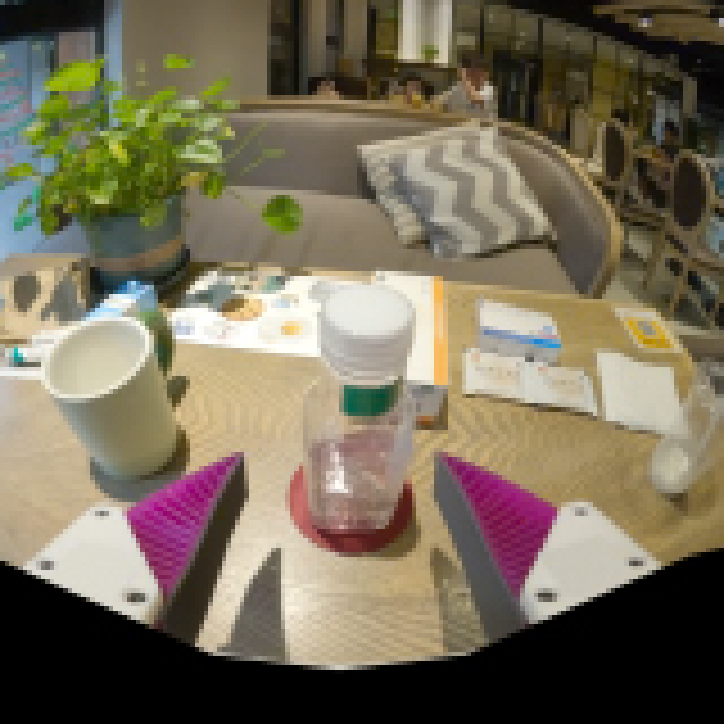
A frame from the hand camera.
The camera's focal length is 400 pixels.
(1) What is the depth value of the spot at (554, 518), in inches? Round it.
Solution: ~4 in
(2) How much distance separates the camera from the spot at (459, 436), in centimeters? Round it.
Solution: ~32 cm
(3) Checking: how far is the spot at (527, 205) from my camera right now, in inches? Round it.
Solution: ~41 in
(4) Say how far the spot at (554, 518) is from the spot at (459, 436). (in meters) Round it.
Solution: ~0.22 m
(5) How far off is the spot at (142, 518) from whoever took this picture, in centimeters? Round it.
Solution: ~10 cm
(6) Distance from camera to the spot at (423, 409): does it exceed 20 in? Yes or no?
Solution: no
